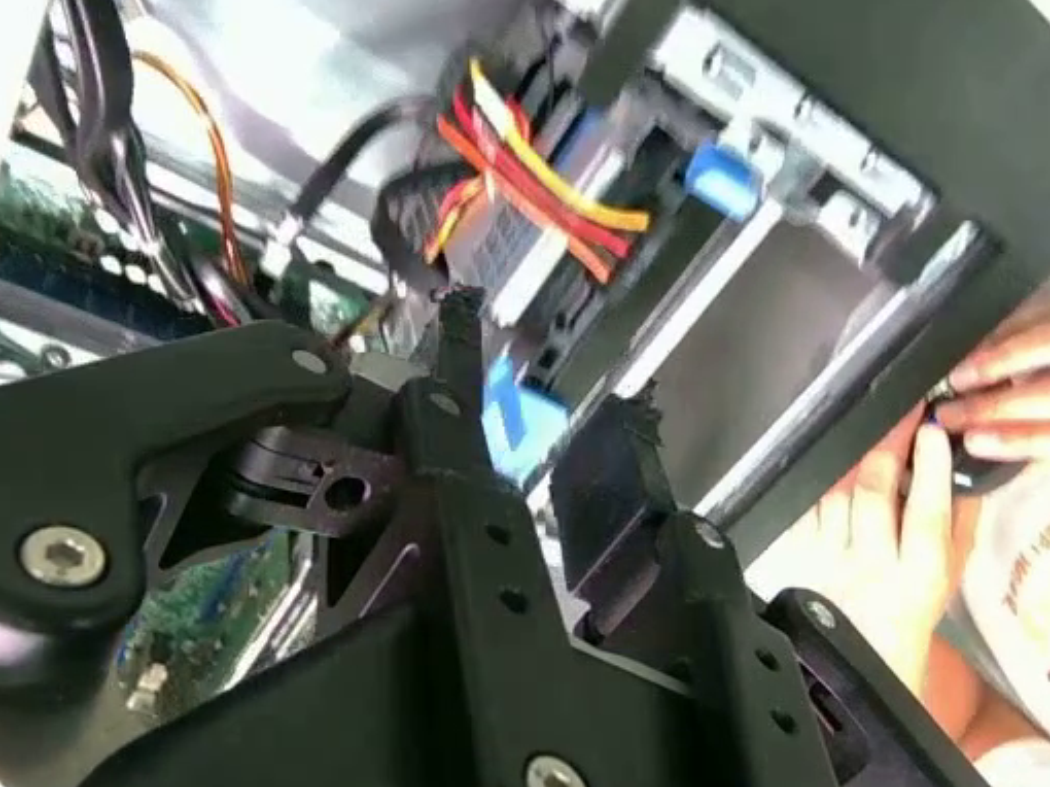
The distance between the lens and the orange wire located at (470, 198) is 26.5 cm.
